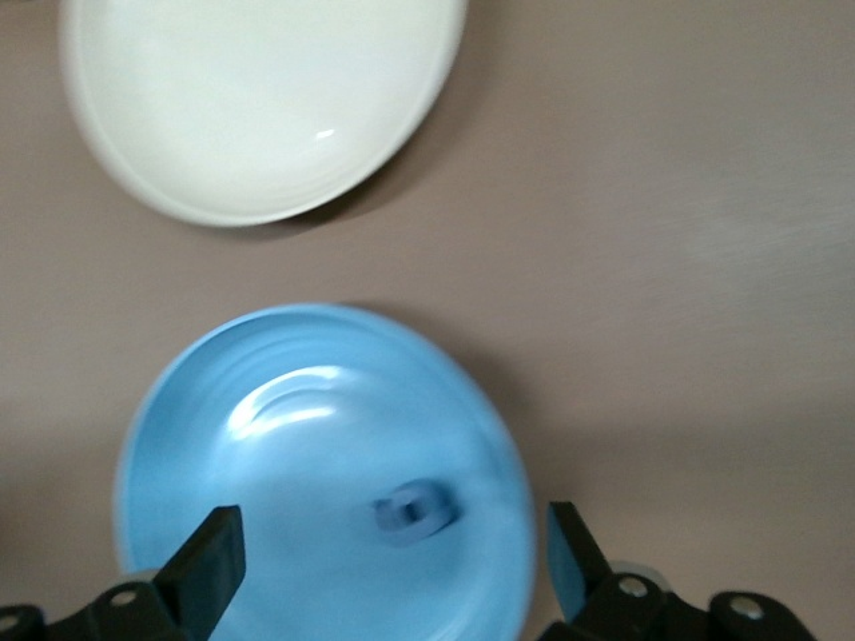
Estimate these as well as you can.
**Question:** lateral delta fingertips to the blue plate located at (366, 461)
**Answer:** left: 19 millimeters

